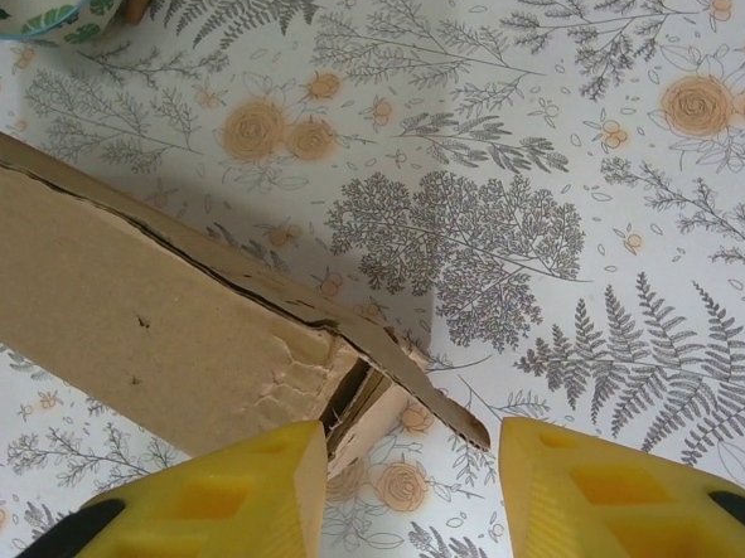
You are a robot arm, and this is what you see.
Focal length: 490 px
Prompt: Is the pixel column number of the cardboard @ 174,328 higher than that of the image's centre column?
A: no B: yes
Response: A: no

Prompt: If this photo were rotated 90 degrees counterclockwise, would the wooden handle @ 132,15 end up nearer the bottom or top?
A: top B: bottom
Response: B: bottom

Prompt: To look directly at the wooden handle @ 132,15, should a person facing the camera head-on turn right or left?
A: right B: left
Response: A: right

Prompt: From the middle of the image, which direction, right or left, should a sideways sweep go so that it meets the cardboard @ 174,328 on its way to the border?
A: left B: right
Response: A: left

